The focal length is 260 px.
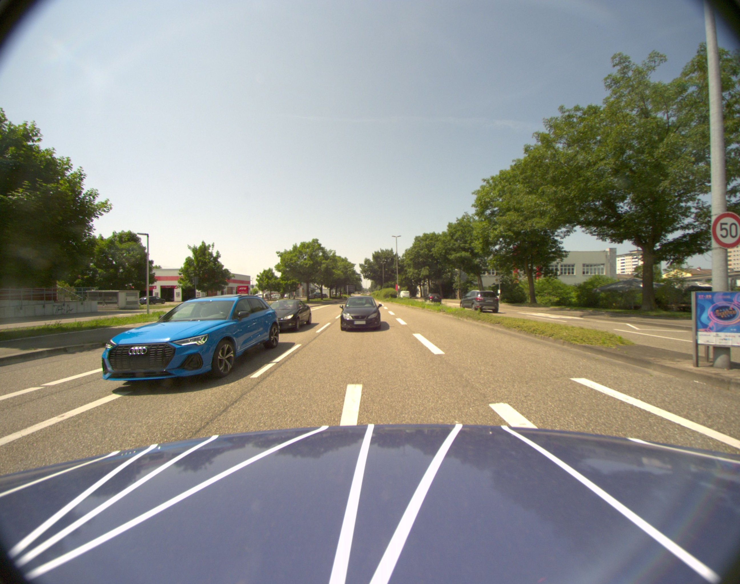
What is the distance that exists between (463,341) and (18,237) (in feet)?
52.9

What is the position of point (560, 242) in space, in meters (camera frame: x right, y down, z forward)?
(19.27, -5.36, 26.45)

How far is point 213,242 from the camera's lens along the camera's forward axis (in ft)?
114

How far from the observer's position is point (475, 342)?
819cm

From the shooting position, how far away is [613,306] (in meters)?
23.5

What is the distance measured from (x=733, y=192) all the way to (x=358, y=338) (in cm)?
1784

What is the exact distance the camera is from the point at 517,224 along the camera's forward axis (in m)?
20.6

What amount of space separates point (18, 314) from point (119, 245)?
50.7 ft

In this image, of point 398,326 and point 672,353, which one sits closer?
point 672,353

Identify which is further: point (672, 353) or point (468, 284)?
point (468, 284)

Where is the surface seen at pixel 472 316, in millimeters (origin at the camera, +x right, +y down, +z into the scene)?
(5157, 1126, 13285)

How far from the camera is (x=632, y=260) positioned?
1783 cm

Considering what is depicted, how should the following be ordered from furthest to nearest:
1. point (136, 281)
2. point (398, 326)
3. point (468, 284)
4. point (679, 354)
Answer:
1. point (468, 284)
2. point (136, 281)
3. point (398, 326)
4. point (679, 354)

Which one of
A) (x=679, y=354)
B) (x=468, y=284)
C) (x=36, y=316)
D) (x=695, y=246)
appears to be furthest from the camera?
(x=468, y=284)

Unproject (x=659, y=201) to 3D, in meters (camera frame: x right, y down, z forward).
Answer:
(16.36, -5.28, 14.77)

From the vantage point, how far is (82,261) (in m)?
11.2

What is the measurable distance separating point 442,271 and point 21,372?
64005 mm

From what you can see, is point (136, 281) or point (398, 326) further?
point (136, 281)

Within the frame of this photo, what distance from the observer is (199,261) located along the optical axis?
33304mm

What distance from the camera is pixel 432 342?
853 centimetres

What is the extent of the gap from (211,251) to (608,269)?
302 ft

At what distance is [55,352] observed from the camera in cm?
791

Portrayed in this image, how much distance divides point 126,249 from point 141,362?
120ft
